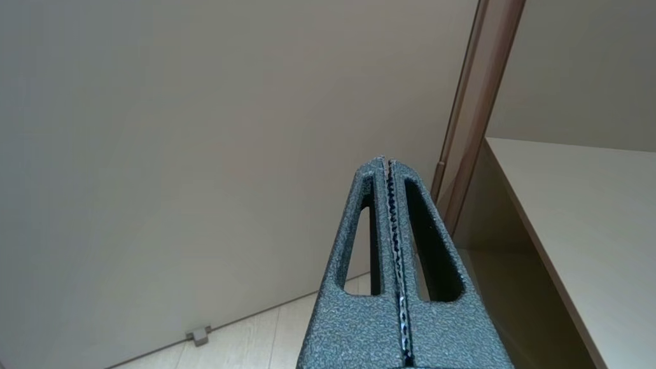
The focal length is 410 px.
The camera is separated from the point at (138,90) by 603 millimetres.
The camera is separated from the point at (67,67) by 549 millimetres.
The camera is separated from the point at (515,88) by 834 millimetres.
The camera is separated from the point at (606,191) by 722 millimetres.
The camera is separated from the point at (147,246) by 750 millimetres.
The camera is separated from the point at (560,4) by 727 millimetres.
